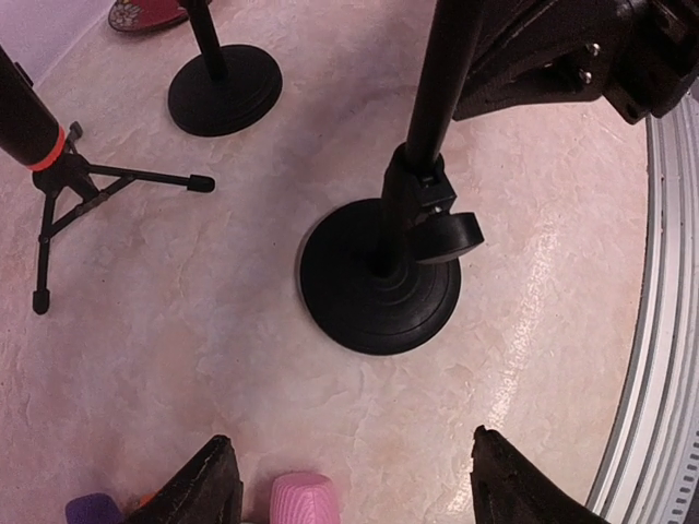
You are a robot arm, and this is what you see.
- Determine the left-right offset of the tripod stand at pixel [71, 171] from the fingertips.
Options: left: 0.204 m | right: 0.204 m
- left: 0.204 m
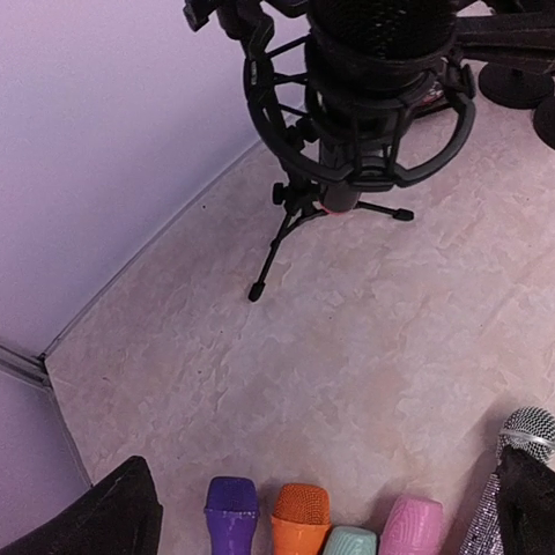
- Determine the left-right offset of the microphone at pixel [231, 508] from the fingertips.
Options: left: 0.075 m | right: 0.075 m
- left: 0.075 m
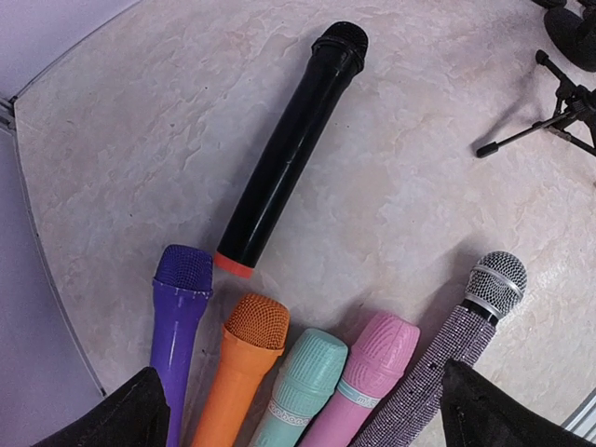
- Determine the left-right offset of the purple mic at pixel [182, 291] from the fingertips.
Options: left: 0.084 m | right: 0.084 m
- left: 0.084 m
